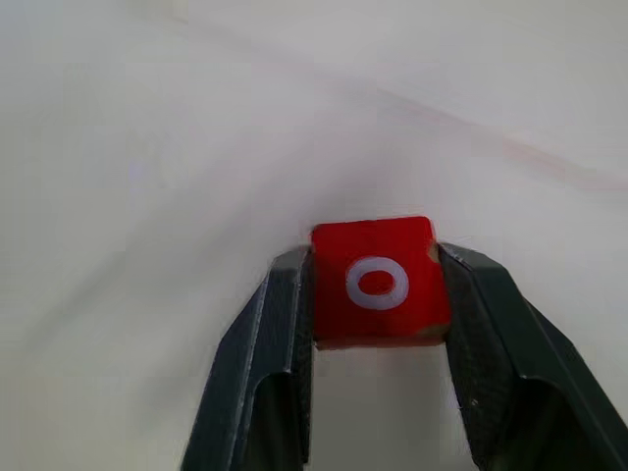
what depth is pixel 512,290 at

About 6.9 cm

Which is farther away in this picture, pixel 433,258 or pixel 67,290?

Pixel 67,290

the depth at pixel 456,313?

About 8.1 cm

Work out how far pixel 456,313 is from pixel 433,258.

About 1.7 cm

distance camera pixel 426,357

About 8.9 cm

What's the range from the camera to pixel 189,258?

About 11.7 cm

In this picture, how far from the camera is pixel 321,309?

About 9.5 cm

